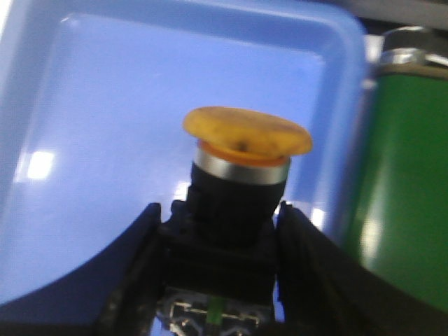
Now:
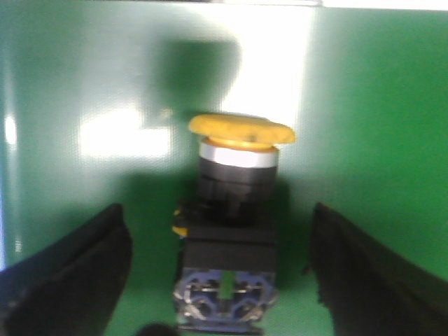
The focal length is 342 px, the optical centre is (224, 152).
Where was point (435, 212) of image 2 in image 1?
out of view
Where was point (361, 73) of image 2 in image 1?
out of view
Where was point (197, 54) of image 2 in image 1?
out of view
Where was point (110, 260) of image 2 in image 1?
on the gripper
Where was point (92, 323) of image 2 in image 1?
on the gripper
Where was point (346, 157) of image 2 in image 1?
out of view
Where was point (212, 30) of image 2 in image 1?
out of view
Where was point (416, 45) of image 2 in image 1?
out of view
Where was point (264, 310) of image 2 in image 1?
out of view
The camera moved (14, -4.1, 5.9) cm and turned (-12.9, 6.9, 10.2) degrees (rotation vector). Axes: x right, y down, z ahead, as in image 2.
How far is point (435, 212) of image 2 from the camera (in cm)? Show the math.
In image 1: out of view, so can't triangulate
Depth by eye ≈ 15.3 cm
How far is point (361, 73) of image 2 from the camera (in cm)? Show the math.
In image 1: out of view, so can't triangulate
Depth by eye ≈ 14.4 cm
